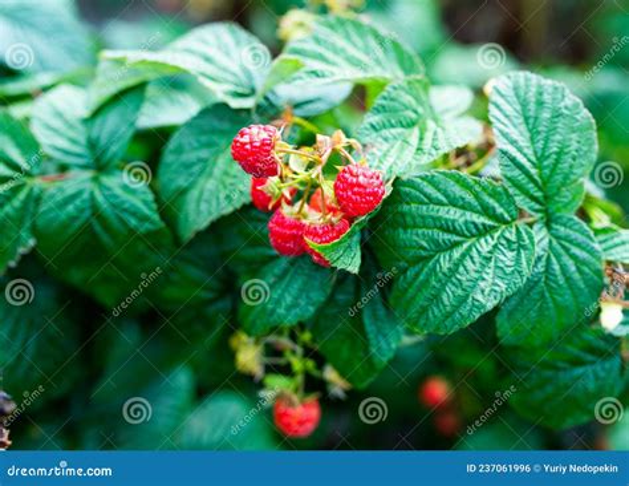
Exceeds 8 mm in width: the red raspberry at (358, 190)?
Yes.

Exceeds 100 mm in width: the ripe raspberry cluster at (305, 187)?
No.

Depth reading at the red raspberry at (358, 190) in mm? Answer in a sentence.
The estimated depth of the red raspberry at (358, 190) from the camera is 421 mm.

